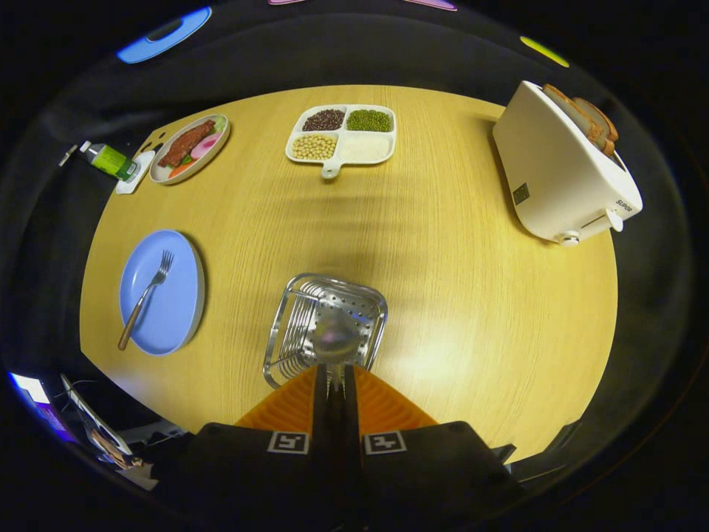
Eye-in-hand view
(1) Compute the depth of the spot at <381, 221> in camera coordinates.
Solution: ~28.5 cm
(2) Find the fork. Give the pixel, then the depth in centimetres.
Solution: <145, 297>, 27.5 cm
(3) Say the depth of the blue plate.
Solution: ~27.4 cm
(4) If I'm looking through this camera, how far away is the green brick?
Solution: No green brick in view, so I can't say.
(5) The table at <452, 244> is how far from the camera?
Solution: ~27.0 cm
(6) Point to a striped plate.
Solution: I can't spot any striped plate.
(7) Camera-wise, the spot at <184, 273> or the spot at <501, 296>, which is closer?
Solution: the spot at <501, 296>
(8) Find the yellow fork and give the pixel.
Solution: The camera can't see the yellow fork from here.
